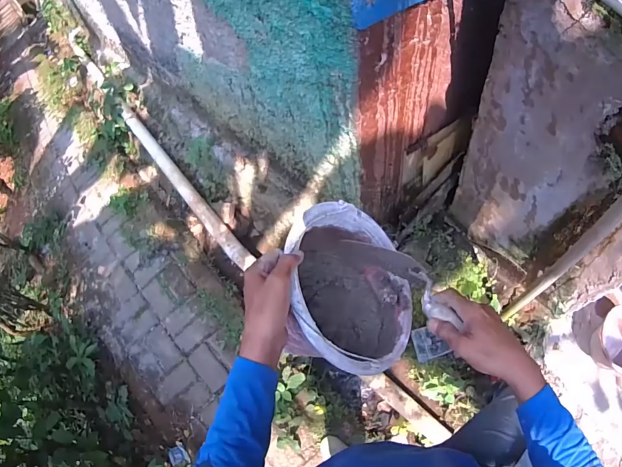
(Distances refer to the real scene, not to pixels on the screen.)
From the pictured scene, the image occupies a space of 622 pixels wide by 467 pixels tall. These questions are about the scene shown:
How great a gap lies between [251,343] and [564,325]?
3.895 ft

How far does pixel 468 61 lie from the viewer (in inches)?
33.80

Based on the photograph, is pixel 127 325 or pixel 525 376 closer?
pixel 525 376

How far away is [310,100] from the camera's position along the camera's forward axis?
32.70 inches

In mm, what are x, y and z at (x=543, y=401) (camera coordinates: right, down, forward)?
(265, 182, 341)

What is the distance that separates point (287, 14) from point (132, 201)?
1579 mm

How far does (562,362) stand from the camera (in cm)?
105.0

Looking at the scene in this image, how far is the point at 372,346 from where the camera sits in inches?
22.09

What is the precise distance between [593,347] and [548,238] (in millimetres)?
544

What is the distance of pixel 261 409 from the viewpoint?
0.39 meters

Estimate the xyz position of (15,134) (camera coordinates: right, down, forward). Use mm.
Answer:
(-2618, -987, 2560)

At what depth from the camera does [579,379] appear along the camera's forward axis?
1001mm

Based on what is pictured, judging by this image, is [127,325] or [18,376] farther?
[127,325]

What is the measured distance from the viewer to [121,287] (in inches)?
66.44

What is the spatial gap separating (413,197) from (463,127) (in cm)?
27.2

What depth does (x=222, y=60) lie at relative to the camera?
3.462 ft

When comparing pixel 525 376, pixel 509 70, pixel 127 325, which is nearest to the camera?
pixel 525 376

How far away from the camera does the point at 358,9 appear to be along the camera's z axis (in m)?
0.50

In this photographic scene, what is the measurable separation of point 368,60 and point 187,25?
75.7 centimetres

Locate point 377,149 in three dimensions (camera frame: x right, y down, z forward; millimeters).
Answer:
(155, -202, 880)

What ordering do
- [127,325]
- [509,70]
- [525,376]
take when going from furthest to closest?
[127,325], [509,70], [525,376]

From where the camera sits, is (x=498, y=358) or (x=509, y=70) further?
(x=509, y=70)

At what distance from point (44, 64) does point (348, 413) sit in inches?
174.52
